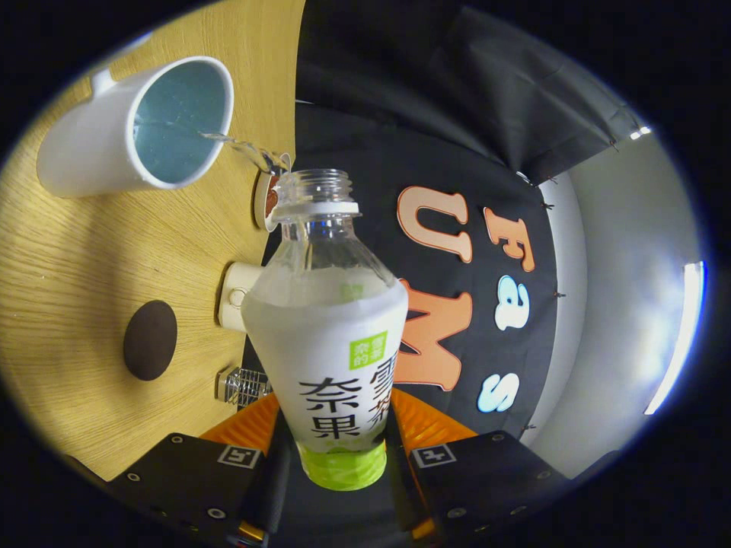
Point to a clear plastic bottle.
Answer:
(327,326)

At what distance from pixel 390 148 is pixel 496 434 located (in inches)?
39.14

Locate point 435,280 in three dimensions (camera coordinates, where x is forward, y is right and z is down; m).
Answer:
(0.750, 0.216, 0.021)

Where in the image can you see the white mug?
[138,130]

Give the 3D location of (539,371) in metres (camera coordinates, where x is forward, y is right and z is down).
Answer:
(0.862, 0.830, 0.500)

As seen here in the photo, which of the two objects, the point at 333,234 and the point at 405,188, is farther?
the point at 405,188

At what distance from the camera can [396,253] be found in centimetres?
74.0

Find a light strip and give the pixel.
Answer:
[686, 334]

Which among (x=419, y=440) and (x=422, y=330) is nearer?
(x=419, y=440)

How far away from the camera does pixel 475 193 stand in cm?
91.8

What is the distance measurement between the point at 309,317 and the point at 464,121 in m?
1.132

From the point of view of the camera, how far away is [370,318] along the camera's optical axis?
6.9 cm

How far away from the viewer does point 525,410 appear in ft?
2.631

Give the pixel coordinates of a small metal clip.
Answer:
(243, 386)

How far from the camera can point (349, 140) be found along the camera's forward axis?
2.664 feet

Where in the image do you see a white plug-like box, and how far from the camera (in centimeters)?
[235, 295], 35.9 centimeters

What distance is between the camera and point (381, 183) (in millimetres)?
795

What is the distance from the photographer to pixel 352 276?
7.4 centimetres

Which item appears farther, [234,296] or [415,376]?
[415,376]

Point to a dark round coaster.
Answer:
(151, 340)

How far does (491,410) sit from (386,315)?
100.9cm

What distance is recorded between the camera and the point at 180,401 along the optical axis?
0.240 meters

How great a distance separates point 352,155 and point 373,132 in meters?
0.184
